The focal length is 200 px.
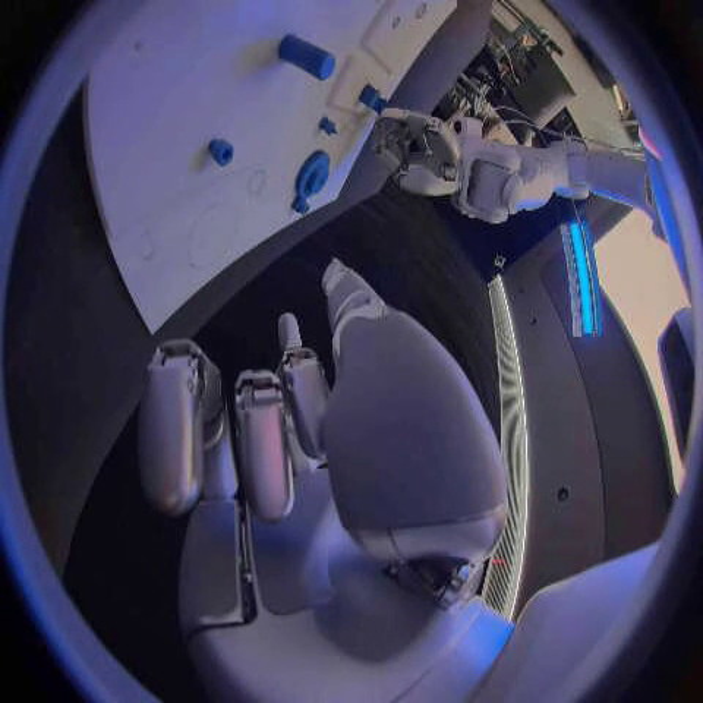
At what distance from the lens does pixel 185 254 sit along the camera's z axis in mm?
135

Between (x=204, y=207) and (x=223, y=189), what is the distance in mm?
21

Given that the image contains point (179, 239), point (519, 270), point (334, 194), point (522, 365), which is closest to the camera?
point (179, 239)

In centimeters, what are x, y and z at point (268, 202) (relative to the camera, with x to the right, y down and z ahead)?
(-9.3, -14.4, 20.3)

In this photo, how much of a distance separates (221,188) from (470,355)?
5.356 feet

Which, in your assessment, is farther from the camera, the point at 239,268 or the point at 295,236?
the point at 295,236

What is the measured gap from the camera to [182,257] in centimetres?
13.4

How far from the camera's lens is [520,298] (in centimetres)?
166.9

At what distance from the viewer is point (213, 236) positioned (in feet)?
0.52

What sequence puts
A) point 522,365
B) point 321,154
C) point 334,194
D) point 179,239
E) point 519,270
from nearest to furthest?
point 179,239 < point 321,154 < point 334,194 < point 522,365 < point 519,270

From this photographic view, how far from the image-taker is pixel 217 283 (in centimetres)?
22.8

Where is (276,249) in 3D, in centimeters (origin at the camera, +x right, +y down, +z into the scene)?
(-12.6, -14.7, 32.6)

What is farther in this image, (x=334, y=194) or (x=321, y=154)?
(x=334, y=194)

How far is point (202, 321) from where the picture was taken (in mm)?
241

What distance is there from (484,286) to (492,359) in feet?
3.41

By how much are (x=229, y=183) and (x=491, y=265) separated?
9.869 feet

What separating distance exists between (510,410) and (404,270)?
120.0 centimetres

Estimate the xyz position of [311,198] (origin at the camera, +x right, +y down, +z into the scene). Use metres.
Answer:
(-0.058, -0.205, 0.289)

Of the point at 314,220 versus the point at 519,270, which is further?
the point at 519,270

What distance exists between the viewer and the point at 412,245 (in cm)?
143.1

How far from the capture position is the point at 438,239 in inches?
70.99

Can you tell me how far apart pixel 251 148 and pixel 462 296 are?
6.258 ft

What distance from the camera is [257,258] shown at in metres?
0.29
